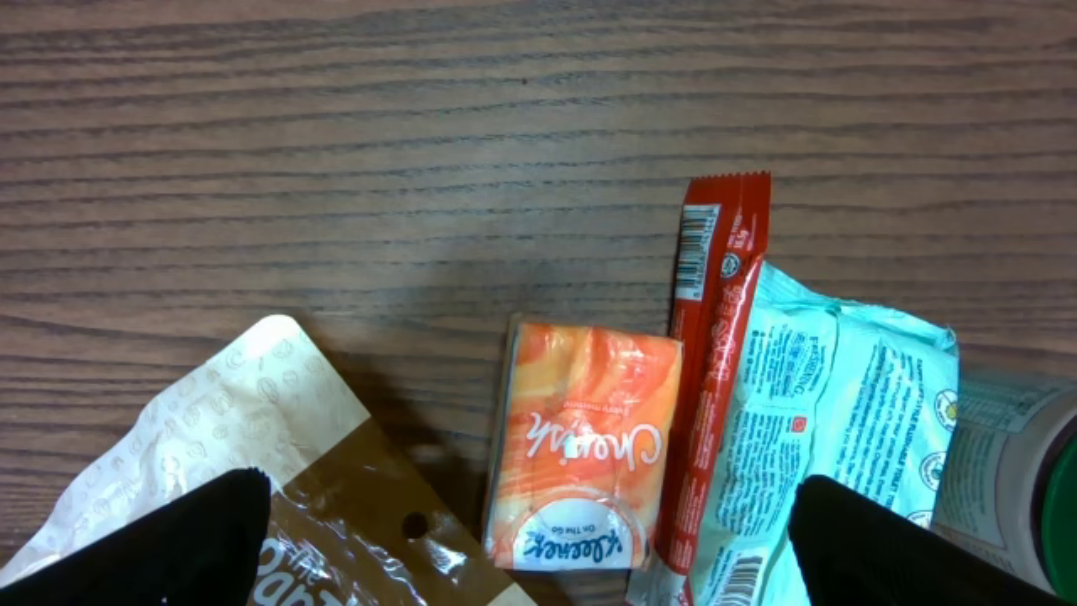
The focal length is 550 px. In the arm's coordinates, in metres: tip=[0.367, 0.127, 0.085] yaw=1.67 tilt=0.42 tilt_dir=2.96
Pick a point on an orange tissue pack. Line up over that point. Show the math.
Orange tissue pack: pixel (589, 386)
Spot straight below the gripper: (506, 414)
Error right in the image: about 0.025 m
Error up in the image: about 0.009 m
Image right, in the arm's axes = (cos(yaw), sin(yaw)) = (cos(1.67), sin(1.67)) = (-0.099, 0.995)
Image up, in the arm's axes = (-sin(yaw), cos(yaw)) = (-0.995, -0.099)
Move = error right * image right + error up * image up = 0.025 * (-0.099, 0.995) + 0.009 * (-0.995, -0.099) = (-0.011, 0.024) m
New position = tip + move = (0.367, 0.127) + (-0.011, 0.024) = (0.356, 0.151) m
Length of the move = sqrt((-0.011)^2 + 0.024^2) = 0.026 m
Lined up already (within 0.02 m)? 0.026 >= 0.02, so no
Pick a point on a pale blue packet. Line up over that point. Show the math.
Pale blue packet: pixel (843, 401)
Spot straight below the gripper: (506, 414)
Error right in the image: about 0.106 m
Error up in the image: about 0.002 m
Image right, in the arm's axes = (cos(yaw), sin(yaw)) = (cos(1.67), sin(1.67)) = (-0.099, 0.995)
Image up, in the arm's axes = (-sin(yaw), cos(yaw)) = (-0.995, -0.099)
Move = error right * image right + error up * image up = 0.106 * (-0.099, 0.995) + 0.002 * (-0.995, -0.099) = (-0.012, 0.105) m
New position = tip + move = (0.367, 0.127) + (-0.012, 0.105) = (0.355, 0.232) m
Length of the move = sqrt((-0.012)^2 + 0.105^2) = 0.106 m
Lined up already (within 0.02 m)? 0.106 >= 0.02, so no
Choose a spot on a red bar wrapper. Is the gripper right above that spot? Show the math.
Red bar wrapper: pixel (727, 201)
Spot straight below the gripper: (506, 414)
Error right in the image: about 0.070 m
Error up in the image: about 0.065 m
Image right, in the arm's axes = (cos(yaw), sin(yaw)) = (cos(1.67), sin(1.67)) = (-0.099, 0.995)
Image up, in the arm's axes = (-sin(yaw), cos(yaw)) = (-0.995, -0.099)
Move = error right * image right + error up * image up = 0.070 * (-0.099, 0.995) + 0.065 * (-0.995, -0.099) = (-0.072, 0.063) m
New position = tip + move = (0.367, 0.127) + (-0.072, 0.063) = (0.295, 0.190) m
Length of the move = sqrt((-0.072)^2 + 0.063^2) = 0.096 m
Lined up (within 0.02 m)? 0.096 >= 0.02, so no
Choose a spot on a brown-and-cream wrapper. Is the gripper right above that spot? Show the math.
Brown-and-cream wrapper: pixel (263, 411)
Spot straight below the gripper: (506, 414)
Error right in the image: about -0.071 m
Error up in the image: about 0.000 m
Image right, in the arm's axes = (cos(yaw), sin(yaw)) = (cos(1.67), sin(1.67)) = (-0.099, 0.995)
Image up, in the arm's axes = (-sin(yaw), cos(yaw)) = (-0.995, -0.099)
Move = error right * image right + error up * image up = -0.071 * (-0.099, 0.995) + 0.000 * (-0.995, -0.099) = (0.007, -0.071) m
New position = tip + move = (0.367, 0.127) + (0.007, -0.071) = (0.374, 0.056) m
Length of the move = sqrt(0.007^2 + (-0.071)^2) = 0.071 m
Lined up (within 0.02 m)? 0.071 >= 0.02, so no
